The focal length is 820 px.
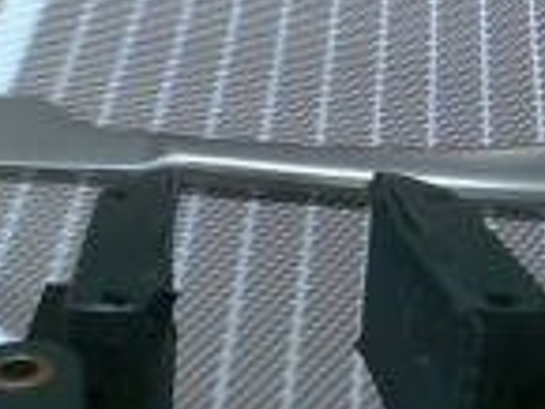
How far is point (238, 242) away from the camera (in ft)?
0.574

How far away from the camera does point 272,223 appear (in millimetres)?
178

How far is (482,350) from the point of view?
76 millimetres

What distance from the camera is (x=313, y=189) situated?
184mm

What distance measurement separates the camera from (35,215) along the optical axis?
0.175 metres

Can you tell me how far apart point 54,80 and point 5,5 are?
3.1 centimetres

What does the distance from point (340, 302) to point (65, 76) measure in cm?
8.7

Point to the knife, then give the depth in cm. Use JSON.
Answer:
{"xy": [159, 144], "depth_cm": 18.5}

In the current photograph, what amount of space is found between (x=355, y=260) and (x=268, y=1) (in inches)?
3.12

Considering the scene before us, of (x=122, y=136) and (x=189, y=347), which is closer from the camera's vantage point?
(x=189, y=347)

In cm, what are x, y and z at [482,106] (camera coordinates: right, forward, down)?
(5.0, 20.0, -2.4)

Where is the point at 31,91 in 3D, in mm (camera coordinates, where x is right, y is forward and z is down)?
(-59, 194, -28)

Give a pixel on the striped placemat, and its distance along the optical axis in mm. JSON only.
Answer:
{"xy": [456, 35], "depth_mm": 213}

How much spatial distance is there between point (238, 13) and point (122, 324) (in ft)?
0.499

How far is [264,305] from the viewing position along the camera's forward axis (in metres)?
0.167

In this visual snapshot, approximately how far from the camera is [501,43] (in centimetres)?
21.3

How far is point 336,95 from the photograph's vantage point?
199mm
